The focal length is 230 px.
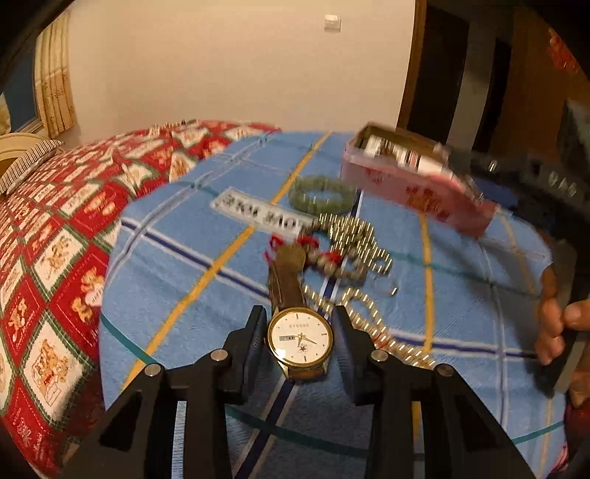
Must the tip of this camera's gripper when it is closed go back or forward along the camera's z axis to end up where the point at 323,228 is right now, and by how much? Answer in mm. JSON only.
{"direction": "forward", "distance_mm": 61}

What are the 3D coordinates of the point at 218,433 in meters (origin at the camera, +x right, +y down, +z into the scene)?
(-0.022, 0.050, 0.045)

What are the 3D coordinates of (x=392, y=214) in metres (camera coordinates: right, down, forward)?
(0.098, -0.041, 0.219)

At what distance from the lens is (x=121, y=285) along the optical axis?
0.420ft

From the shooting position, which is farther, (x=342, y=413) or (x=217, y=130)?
(x=217, y=130)

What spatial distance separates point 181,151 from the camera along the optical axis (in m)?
0.306

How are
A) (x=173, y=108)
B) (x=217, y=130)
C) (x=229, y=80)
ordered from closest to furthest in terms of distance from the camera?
1. (x=217, y=130)
2. (x=229, y=80)
3. (x=173, y=108)

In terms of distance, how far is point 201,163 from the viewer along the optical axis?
248mm

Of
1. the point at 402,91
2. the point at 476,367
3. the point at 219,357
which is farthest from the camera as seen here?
the point at 402,91

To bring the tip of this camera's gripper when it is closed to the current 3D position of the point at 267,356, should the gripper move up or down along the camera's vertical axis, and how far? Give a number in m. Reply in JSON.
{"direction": "down", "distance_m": 0.020}

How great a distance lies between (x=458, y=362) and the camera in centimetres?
11.0

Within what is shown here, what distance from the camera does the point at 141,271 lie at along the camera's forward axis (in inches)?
5.38

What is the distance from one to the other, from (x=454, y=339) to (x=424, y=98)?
9.533ft

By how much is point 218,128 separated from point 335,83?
96.1 cm

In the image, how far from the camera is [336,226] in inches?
7.25

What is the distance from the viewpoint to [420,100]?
1.897 metres

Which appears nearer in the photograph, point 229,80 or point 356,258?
point 356,258

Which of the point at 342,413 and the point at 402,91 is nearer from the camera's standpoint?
the point at 342,413

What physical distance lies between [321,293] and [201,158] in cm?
28.9

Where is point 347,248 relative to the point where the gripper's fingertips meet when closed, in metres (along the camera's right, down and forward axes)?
(0.039, -0.039, 0.043)

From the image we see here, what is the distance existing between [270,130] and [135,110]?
1.724 metres

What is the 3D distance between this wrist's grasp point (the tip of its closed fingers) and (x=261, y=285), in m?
0.032

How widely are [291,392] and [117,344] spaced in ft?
0.358

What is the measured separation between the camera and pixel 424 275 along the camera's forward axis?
0.165 meters

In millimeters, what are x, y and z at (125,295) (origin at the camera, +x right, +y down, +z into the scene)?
(-120, 29, 123)

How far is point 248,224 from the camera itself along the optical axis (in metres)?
0.188

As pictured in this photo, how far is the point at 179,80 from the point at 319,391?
1.766m
